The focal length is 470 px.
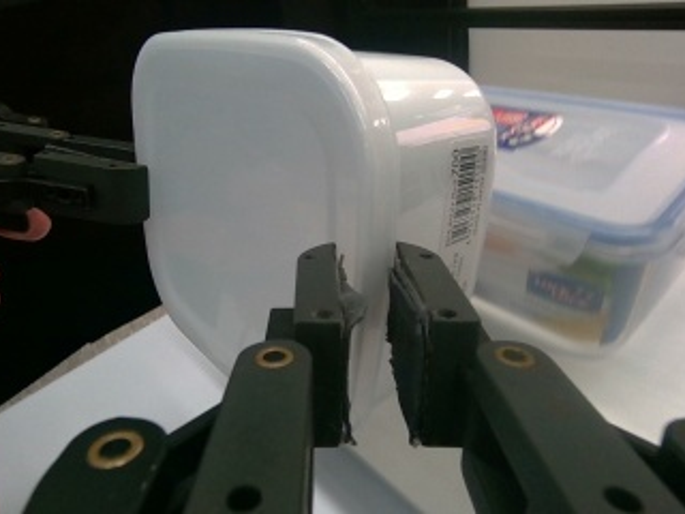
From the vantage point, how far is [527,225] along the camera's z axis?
18.4cm

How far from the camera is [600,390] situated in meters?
0.40

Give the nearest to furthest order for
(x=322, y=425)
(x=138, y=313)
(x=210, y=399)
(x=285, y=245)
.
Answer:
(x=322, y=425)
(x=285, y=245)
(x=210, y=399)
(x=138, y=313)

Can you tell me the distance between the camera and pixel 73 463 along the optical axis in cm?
5.0

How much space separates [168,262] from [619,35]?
5.092 ft

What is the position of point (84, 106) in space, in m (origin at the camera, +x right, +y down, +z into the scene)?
(-0.585, -0.342, 1.024)

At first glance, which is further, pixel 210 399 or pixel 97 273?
pixel 97 273

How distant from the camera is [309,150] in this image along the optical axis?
0.393 feet

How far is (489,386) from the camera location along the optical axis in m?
0.06

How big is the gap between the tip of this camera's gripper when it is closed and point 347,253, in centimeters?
1.0

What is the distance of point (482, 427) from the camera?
69 mm

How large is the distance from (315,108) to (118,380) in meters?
0.50

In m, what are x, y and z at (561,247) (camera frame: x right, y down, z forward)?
(0.083, -0.004, 0.178)

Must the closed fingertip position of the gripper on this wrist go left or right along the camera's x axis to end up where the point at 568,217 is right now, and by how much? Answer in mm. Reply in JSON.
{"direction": "right", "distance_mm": 80}

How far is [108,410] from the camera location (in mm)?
479

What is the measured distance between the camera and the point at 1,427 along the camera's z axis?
48.4 centimetres

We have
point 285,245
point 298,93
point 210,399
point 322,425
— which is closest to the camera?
point 322,425

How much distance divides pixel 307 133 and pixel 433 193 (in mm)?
39

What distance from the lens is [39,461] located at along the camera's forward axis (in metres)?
0.44

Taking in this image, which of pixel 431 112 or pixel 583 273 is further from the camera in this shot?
pixel 583 273

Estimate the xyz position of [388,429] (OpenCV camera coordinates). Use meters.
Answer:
(0.039, 0.148, 0.401)

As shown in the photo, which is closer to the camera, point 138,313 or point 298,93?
point 298,93

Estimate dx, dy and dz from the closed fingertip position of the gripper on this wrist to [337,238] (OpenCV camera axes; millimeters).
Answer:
(-6, -13, 6)

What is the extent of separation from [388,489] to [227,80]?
13.37 inches

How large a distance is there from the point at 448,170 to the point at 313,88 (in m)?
0.05

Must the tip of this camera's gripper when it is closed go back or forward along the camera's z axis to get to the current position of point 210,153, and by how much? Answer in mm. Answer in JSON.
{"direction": "forward", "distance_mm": 52}

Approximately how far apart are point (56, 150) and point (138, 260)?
46.57 inches
